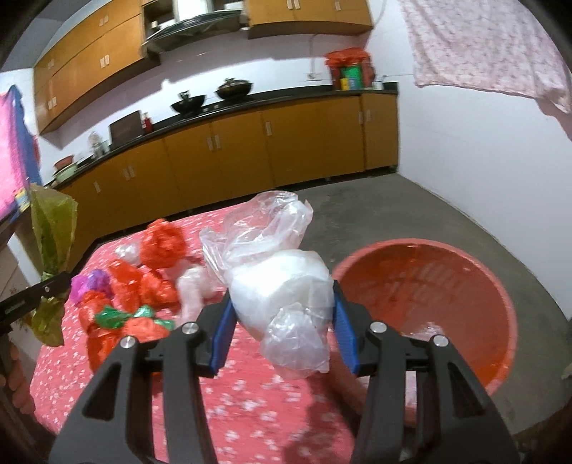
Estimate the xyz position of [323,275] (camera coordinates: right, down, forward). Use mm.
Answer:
(19, 21, 106)

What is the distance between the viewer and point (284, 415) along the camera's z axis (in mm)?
144

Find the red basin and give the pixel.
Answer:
(501, 303)

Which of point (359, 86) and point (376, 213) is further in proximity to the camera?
point (359, 86)

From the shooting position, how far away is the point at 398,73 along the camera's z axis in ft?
4.136

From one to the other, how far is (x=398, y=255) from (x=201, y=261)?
32.7 centimetres

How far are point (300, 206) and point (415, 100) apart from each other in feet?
5.759

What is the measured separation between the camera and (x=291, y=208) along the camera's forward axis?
0.148 m

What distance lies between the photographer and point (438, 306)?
301 mm

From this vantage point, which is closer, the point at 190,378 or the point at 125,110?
the point at 190,378

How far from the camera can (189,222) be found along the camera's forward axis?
49.1 cm

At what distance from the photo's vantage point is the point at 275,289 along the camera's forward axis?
96 millimetres

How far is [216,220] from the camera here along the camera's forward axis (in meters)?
0.473

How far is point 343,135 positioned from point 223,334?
175.2 centimetres

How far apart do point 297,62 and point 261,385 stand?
229.0 cm

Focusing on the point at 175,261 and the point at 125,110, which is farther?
the point at 125,110

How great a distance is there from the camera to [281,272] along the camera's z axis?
0.104 m

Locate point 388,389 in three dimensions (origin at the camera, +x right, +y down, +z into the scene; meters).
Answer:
(0.028, 0.043, 0.044)
